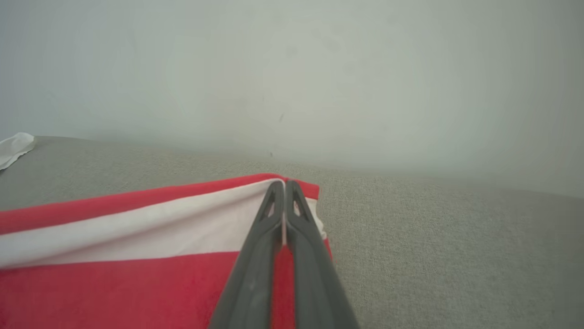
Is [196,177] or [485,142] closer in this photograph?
[196,177]

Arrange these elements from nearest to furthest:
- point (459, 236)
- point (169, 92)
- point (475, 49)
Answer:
point (459, 236)
point (475, 49)
point (169, 92)

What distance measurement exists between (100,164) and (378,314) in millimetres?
380

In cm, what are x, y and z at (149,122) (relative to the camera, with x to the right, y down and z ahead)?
(-29.8, -8.5, 46.5)

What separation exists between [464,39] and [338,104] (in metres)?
0.18

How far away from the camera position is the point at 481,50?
0.29 metres

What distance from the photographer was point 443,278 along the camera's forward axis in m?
0.19

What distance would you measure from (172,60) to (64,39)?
220 mm

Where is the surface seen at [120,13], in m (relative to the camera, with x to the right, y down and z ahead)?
(-0.271, -0.236, 0.341)

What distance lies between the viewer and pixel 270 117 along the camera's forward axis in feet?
1.34

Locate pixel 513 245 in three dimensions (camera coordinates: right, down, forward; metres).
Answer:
(0.232, 0.087, 0.224)

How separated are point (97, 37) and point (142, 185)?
30.4 centimetres

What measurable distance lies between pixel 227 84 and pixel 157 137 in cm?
22.4

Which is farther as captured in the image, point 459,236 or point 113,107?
point 113,107

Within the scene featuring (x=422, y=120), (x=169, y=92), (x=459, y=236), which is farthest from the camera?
(x=169, y=92)

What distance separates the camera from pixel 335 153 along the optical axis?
1.410ft

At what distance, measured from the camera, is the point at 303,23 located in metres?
0.31

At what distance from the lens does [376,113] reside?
1.206ft

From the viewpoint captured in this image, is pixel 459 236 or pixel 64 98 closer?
pixel 459 236

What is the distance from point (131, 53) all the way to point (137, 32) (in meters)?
0.04

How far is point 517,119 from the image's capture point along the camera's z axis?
1.082 ft

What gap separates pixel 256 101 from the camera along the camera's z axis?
1.289 feet

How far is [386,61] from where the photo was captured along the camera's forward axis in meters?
0.32
